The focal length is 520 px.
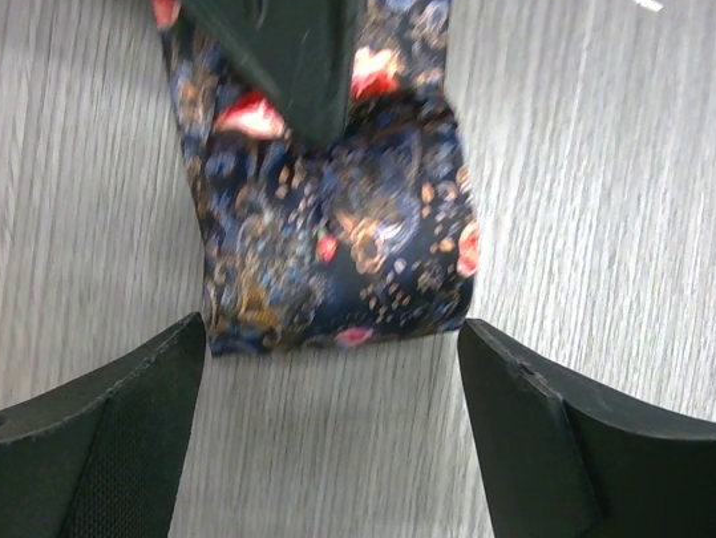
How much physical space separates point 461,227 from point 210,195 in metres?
0.062

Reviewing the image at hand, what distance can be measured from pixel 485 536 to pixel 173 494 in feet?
0.338

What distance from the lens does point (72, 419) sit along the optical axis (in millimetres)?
77

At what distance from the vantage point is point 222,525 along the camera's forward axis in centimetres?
15.9

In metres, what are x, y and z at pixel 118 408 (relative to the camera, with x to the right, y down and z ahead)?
(-0.041, 0.024, 0.089)

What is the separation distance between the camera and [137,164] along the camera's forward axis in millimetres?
154

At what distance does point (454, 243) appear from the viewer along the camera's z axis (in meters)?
0.122

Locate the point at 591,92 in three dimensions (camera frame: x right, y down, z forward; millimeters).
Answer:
(76, -57, 168)

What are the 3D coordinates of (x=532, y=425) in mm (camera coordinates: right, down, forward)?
(32, 29, 96)

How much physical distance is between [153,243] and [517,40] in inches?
5.13

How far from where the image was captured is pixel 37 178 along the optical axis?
151 mm

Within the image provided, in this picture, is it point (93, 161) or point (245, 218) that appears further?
point (93, 161)

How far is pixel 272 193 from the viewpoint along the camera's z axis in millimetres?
125

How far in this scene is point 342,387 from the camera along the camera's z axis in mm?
162

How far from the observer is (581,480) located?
0.078 m

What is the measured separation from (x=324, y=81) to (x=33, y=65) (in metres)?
0.092

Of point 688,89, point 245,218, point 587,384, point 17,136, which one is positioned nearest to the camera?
point 587,384

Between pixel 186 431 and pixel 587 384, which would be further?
pixel 186 431

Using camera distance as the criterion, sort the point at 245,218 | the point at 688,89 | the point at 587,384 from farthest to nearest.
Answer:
the point at 688,89 → the point at 245,218 → the point at 587,384

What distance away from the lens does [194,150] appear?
153 mm

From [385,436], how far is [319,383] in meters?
0.027

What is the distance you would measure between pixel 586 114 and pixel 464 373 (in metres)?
0.094
